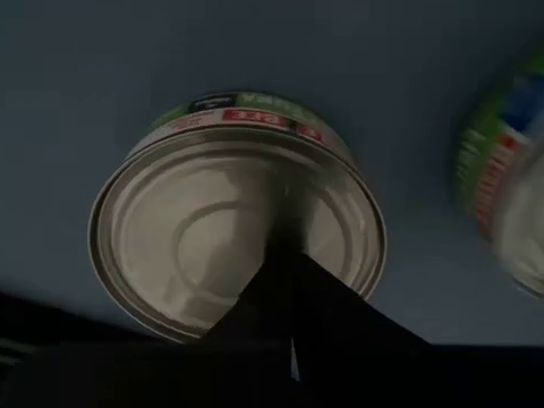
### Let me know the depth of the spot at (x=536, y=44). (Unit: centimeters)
The depth is 10.3 cm.

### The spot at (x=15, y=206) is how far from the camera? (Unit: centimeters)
It's 12.4 cm away.

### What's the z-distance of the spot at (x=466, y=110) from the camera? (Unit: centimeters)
Estimated at 11.3 cm.

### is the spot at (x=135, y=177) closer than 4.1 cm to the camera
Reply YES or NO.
NO

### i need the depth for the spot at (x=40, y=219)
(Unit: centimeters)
Approximately 12.8 cm.

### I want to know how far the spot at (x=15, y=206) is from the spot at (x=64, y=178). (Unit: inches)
About 0.9 in.

